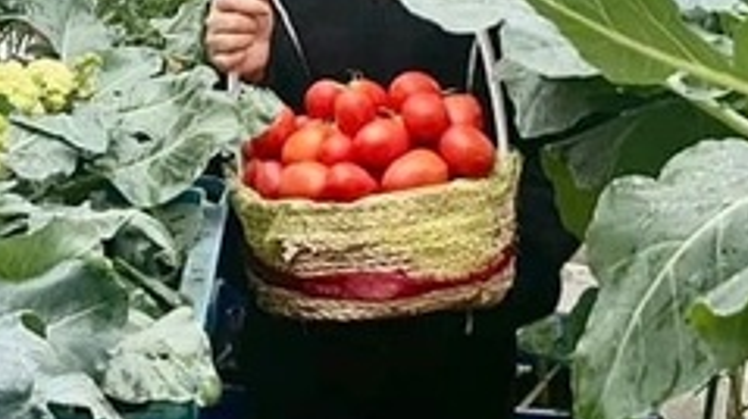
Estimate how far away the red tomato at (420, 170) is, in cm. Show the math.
Edges: (379, 180), (451, 170)
True size ≈ 7.9 cm
Size in pixels = √((451 − 379)² + (180 − 170)²) = 73 px
Focal length ≈ 1990 px
Depth = focal length × true size / size in pixels = 1990 × 7.9 / 73 = 215.4 cm
